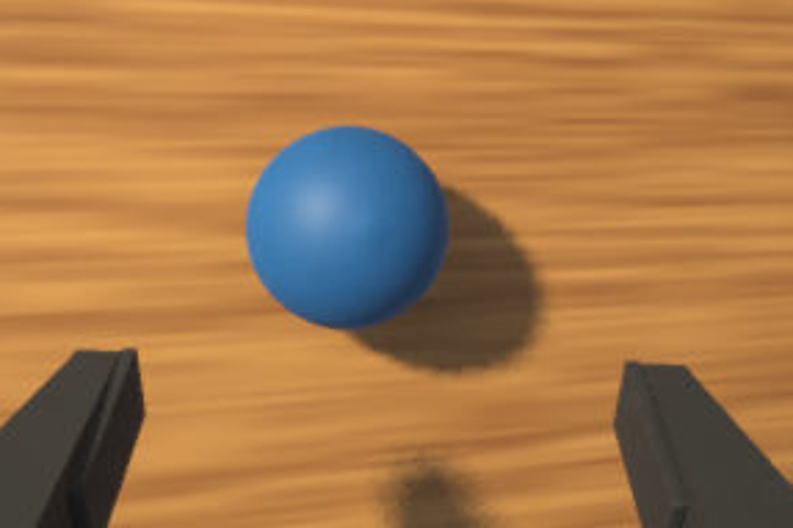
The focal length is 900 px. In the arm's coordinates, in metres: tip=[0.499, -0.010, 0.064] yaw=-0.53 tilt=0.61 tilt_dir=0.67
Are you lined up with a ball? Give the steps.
Ball: at (346, 228)
Where the gripper would land if it went straight down: (306, 325)
Error right in the image ≈ 0.001 m
Error up in the image ≈ 0.025 m
Image right, in the arm's axes = (cos(yaw), sin(yaw)) = (cos(-0.53), sin(-0.53)) = (0.863, -0.506)
Image up, in the arm's axes = (-sin(yaw), cos(yaw)) = (0.506, 0.863)
Move = error right × image right + error up × image up = 0.001 × (0.863, -0.506) + 0.025 × (0.506, 0.863) = (0.014, 0.021) m
New position = tip + move = (0.499, -0.010) + (0.014, 0.021) = (0.513, 0.011) m
Distance to move = √(0.014² + 0.021²) = 0.025 m
Lined up (within 0.02 m)? 0.025 ≥ 0.02, so no
